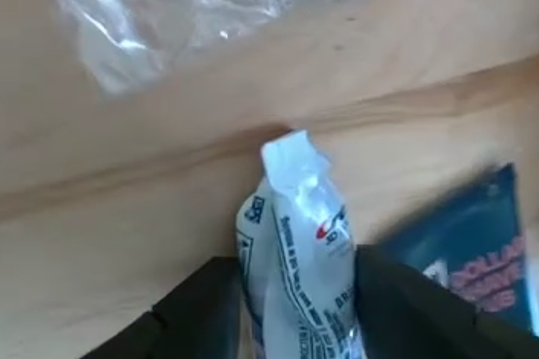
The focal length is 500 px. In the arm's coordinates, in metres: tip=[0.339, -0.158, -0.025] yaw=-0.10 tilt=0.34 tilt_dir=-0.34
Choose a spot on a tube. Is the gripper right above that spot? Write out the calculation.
Tube: pixel (303, 309)
Where the gripper would land: (289, 262)
Offset right in the image: about -0.003 m
Offset up in the image: about -0.002 m
Image right, in the arm's axes = (cos(yaw), sin(yaw)) = (cos(-0.10), sin(-0.10)) = (0.995, -0.100)
Image up, in the arm's axes = (-sin(yaw), cos(yaw)) = (0.100, 0.995)
Move = offset right * image right + offset up * image up = -0.003 * (0.995, -0.100) + (-0.002) * (0.100, 0.995) = (-0.003, -0.002) m
Target = tip + move = (0.339, -0.158) + (-0.003, -0.002) = (0.336, -0.160) m
Distance to move = sqrt((-0.003)^2 + (-0.002)^2) = 0.004 m
Lined up (within 0.02 m)? 0.004 < 0.02, so yes
